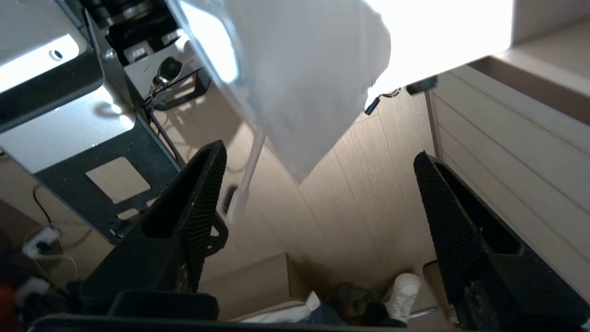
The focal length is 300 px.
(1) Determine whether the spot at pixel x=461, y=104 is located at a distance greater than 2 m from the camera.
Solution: No
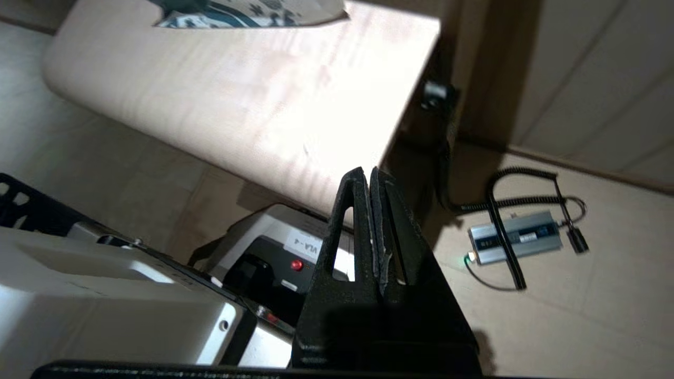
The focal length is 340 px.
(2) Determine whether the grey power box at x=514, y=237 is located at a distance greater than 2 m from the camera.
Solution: No
